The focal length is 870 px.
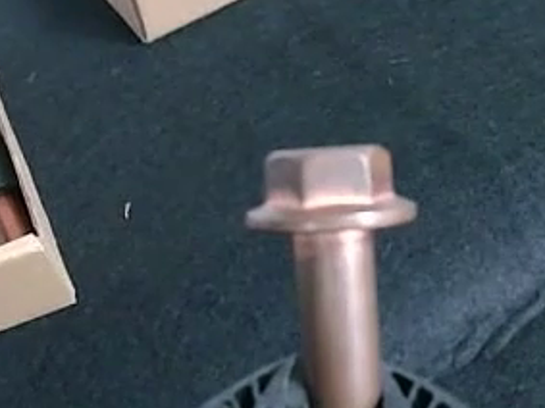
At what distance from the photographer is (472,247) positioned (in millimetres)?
306

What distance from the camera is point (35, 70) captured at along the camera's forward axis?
344 millimetres

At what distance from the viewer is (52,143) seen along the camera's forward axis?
12.91 inches

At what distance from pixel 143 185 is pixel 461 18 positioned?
146 mm

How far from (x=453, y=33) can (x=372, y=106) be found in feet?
0.166

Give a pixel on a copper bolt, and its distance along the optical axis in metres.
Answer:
(336, 264), 0.113 metres

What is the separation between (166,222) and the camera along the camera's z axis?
31.4cm

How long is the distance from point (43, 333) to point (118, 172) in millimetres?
64

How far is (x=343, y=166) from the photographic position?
4.44 inches

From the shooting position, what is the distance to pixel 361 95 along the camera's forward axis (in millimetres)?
340

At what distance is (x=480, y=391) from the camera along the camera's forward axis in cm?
27.8

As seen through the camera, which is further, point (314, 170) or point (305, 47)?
point (305, 47)

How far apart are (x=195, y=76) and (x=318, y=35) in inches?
2.05

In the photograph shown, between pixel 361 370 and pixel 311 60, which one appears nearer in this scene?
pixel 361 370

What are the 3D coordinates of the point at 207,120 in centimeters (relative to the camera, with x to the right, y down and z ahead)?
(-2.4, -3.1, 33.6)

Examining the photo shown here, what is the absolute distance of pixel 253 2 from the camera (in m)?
0.366

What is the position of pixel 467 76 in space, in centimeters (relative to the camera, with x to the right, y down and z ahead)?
(7.7, -5.1, 34.4)
